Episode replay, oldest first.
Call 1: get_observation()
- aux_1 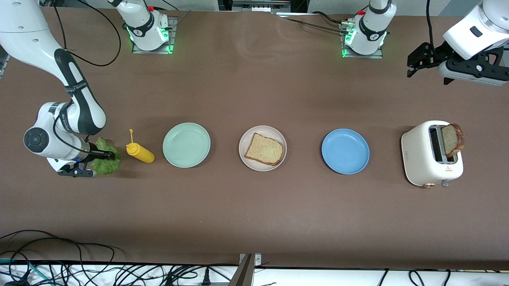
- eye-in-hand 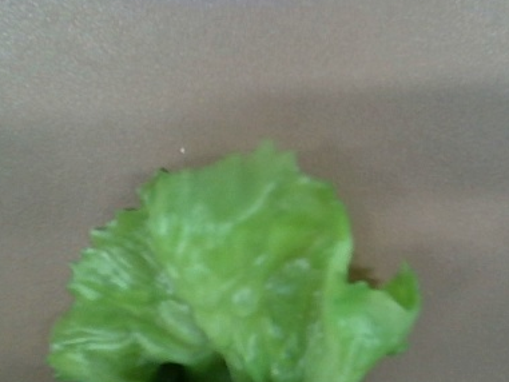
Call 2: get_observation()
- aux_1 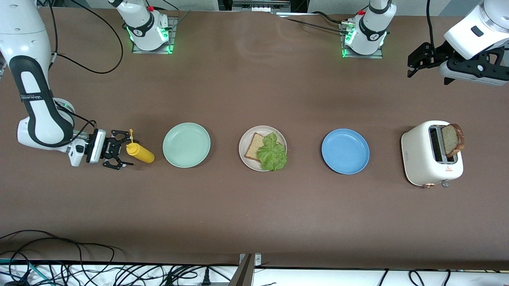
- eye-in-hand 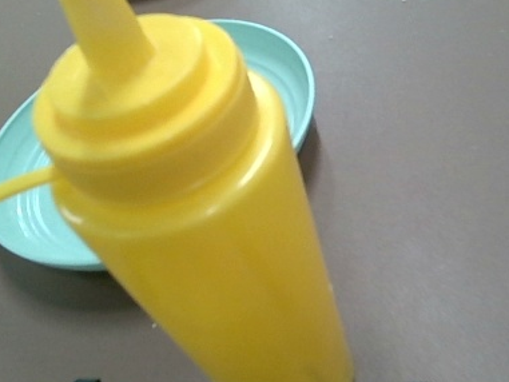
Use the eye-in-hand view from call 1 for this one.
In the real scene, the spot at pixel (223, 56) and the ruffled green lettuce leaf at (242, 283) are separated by 5.8cm, point to point.
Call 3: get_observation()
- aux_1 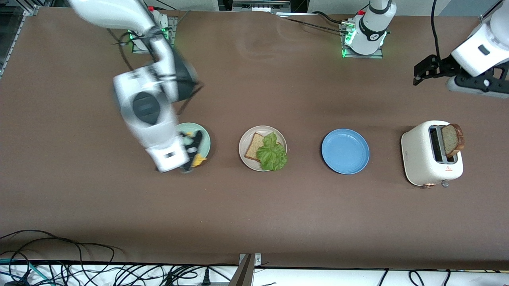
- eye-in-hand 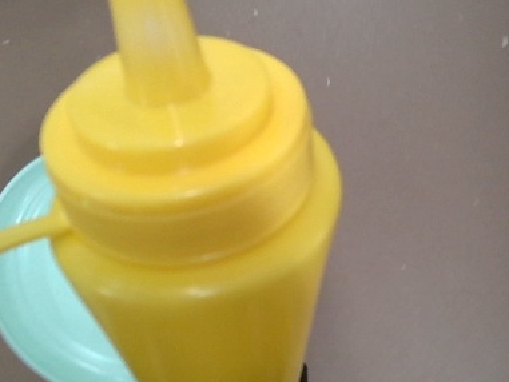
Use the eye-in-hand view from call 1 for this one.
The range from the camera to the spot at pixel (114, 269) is 13.7cm.
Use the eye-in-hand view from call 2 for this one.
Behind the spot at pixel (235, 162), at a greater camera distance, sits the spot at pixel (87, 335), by 15.7cm.
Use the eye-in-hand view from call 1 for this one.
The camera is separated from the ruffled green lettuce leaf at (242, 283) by 12.3cm.
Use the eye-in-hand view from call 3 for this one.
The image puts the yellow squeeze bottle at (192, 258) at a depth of 7.1cm.
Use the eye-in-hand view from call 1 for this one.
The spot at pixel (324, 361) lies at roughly 11.8cm from the camera.
